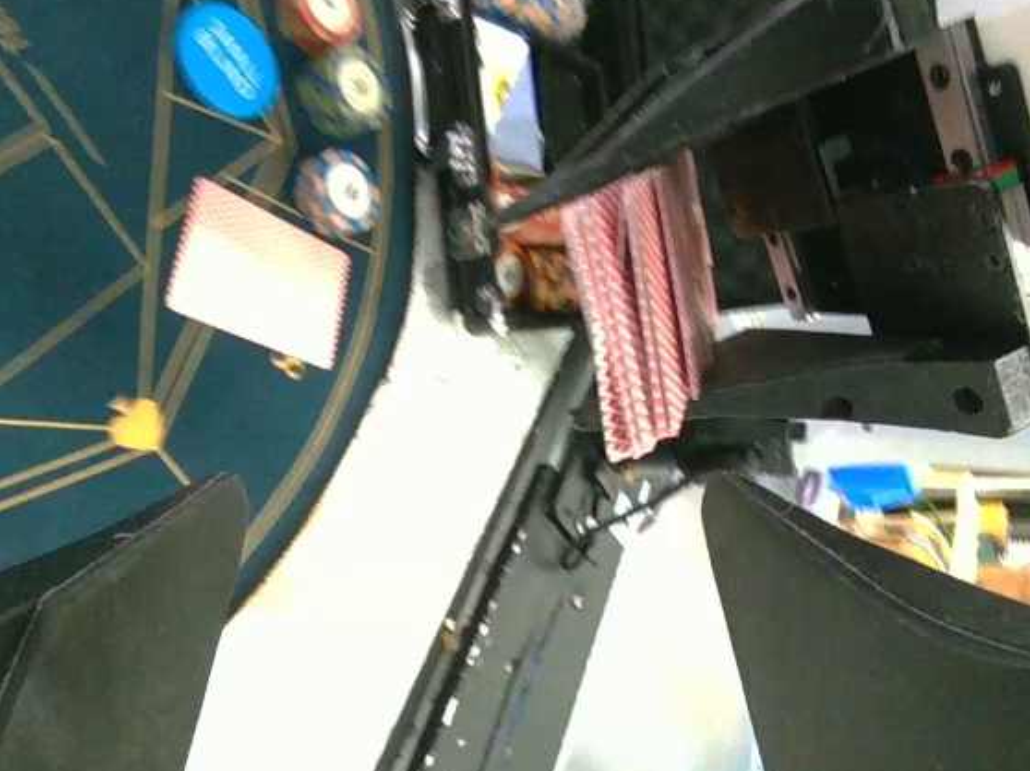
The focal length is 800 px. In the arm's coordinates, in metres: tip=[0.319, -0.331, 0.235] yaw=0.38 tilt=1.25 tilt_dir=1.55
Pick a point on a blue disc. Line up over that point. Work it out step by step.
Blue disc: at (226, 58)
Where the gripper would land: (24, 499)
Error right in the picture ≈ 0.060 m
Error up in the picture ≈ 0.200 m
Picture right, in the arm's axes = (cos(yaw), sin(yaw)) = (cos(0.38), sin(0.38)) = (0.929, 0.371)
Picture up, in the arm's axes = (-sin(yaw), cos(yaw)) = (-0.371, 0.929)
Move = error right × picture right + error up × picture up = 0.060 × (0.929, 0.371) + 0.200 × (-0.371, 0.929) = (-0.018, 0.208) m
Target = tip + move = (0.319, -0.331) + (-0.018, 0.208) = (0.301, -0.123) m
Length of the move = √((-0.018)² + 0.208²) = 0.209 m
Lined up before the move (within 0.02 m)? 0.209 ≥ 0.02, so no
